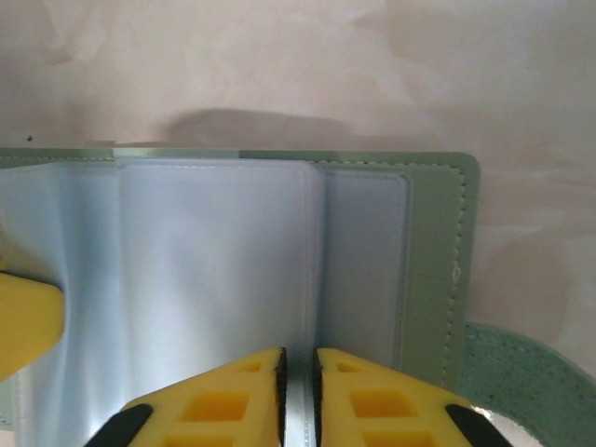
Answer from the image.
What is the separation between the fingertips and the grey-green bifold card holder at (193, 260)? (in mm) 39 mm
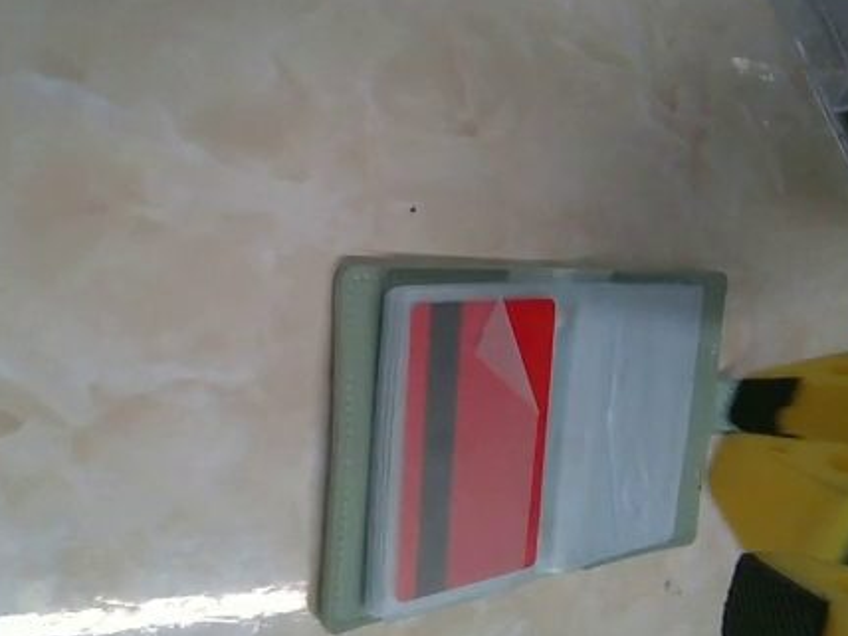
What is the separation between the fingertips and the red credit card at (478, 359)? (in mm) 136 mm
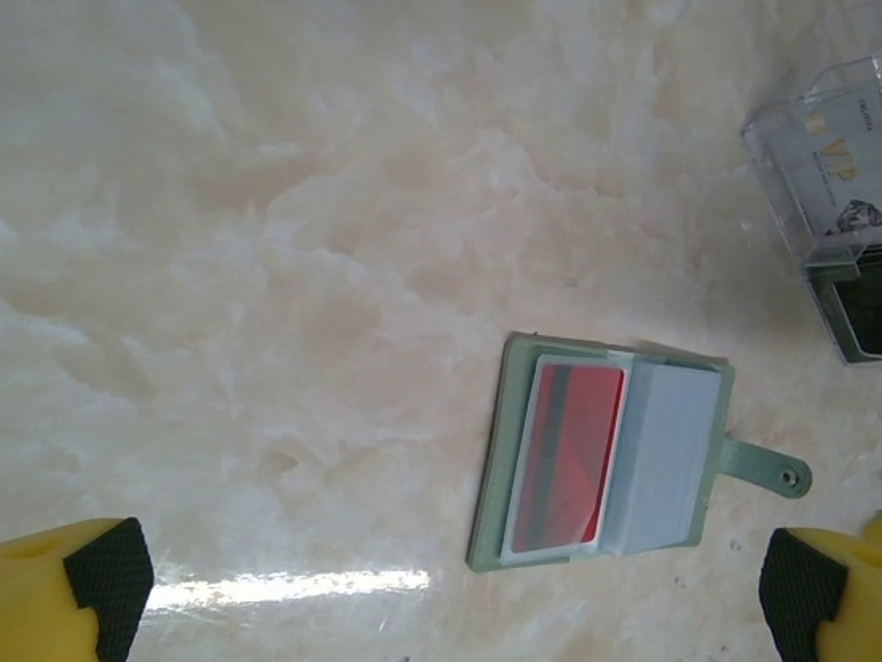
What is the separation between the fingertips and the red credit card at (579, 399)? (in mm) 200 mm
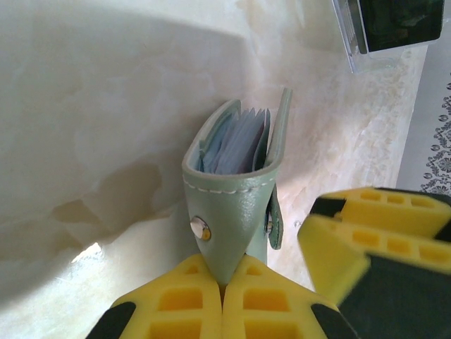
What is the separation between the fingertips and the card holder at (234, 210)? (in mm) 37 mm
